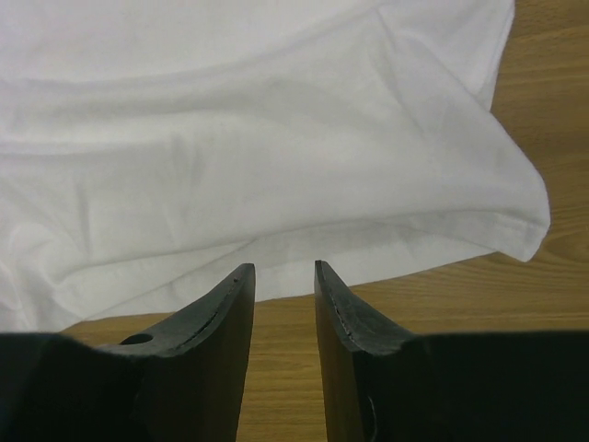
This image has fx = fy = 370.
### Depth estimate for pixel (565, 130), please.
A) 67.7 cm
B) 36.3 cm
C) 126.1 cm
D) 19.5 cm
D

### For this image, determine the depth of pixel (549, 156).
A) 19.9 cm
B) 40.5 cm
A

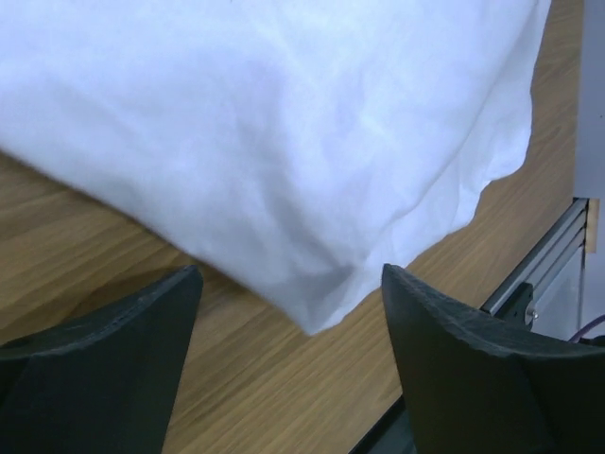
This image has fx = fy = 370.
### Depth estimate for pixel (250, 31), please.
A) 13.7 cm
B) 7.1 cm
A

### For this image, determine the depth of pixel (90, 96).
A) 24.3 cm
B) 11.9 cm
B

